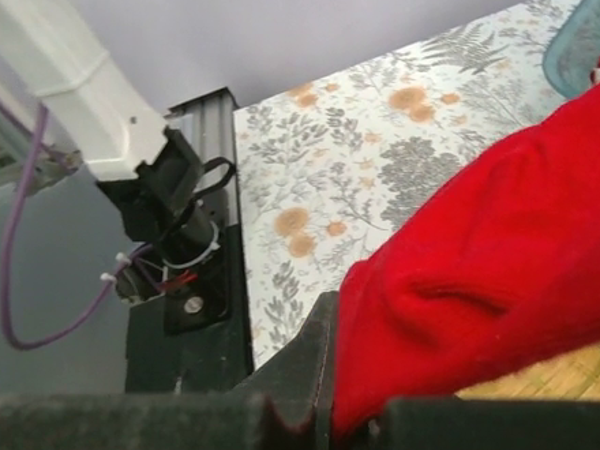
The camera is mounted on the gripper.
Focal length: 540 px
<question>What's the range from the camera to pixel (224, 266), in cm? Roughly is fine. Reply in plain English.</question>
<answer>The distance from the camera to pixel (224, 266) is 56 cm.</answer>
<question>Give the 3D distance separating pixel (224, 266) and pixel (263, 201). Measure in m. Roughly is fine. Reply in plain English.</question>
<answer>The actual distance between pixel (224, 266) and pixel (263, 201) is close to 0.10 m.</answer>
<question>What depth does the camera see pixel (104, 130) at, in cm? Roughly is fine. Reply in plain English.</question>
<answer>Pixel (104, 130) has a depth from the camera of 44 cm.</answer>
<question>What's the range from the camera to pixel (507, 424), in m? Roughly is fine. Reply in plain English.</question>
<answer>The z-distance from the camera to pixel (507, 424) is 0.03 m.</answer>
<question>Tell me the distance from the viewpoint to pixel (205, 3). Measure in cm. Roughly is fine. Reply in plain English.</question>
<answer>The depth of pixel (205, 3) is 72 cm.</answer>
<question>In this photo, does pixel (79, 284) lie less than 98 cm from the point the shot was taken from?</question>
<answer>yes</answer>
